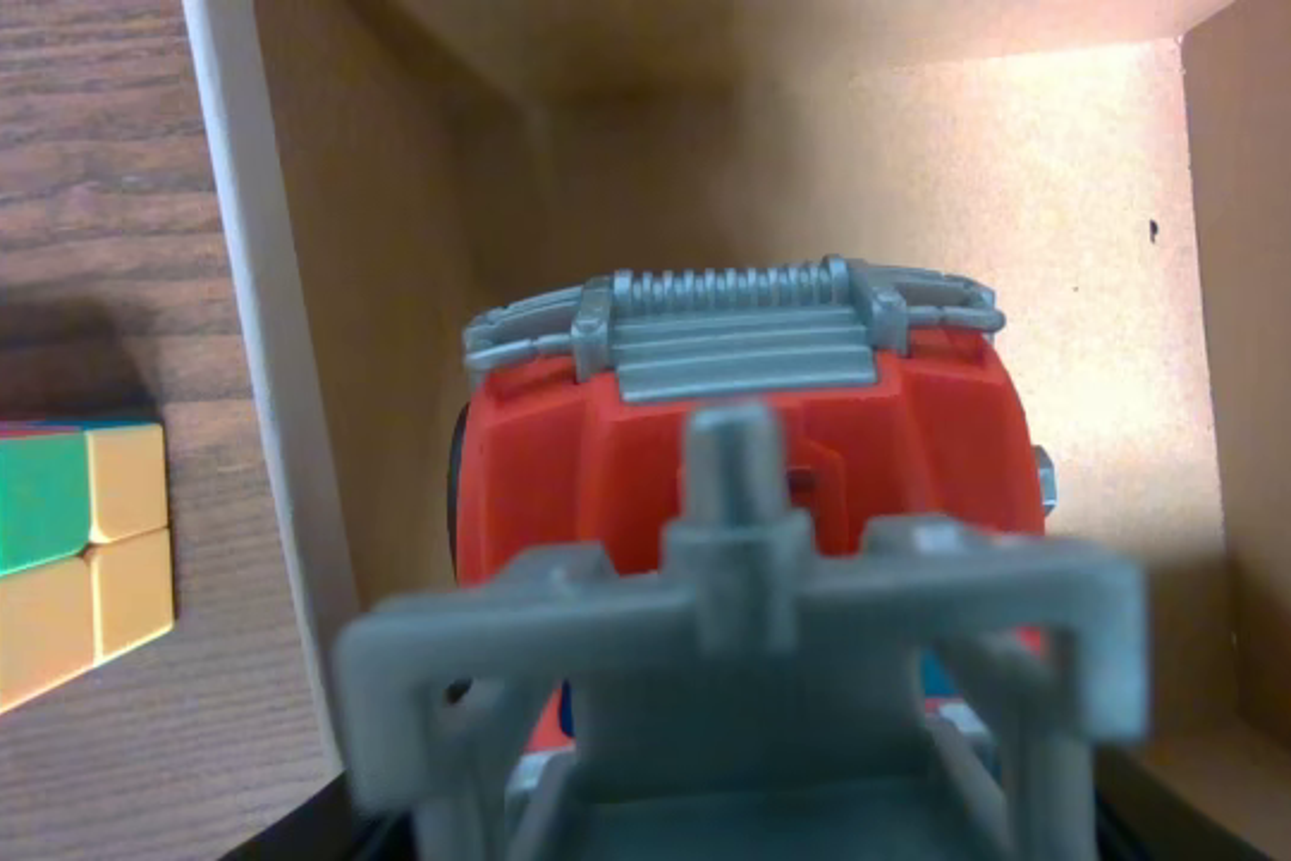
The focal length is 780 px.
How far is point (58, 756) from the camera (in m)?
0.183
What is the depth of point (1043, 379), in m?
0.196
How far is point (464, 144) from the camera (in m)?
0.179
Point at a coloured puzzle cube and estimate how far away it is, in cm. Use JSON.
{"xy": [68, 479], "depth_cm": 14.9}
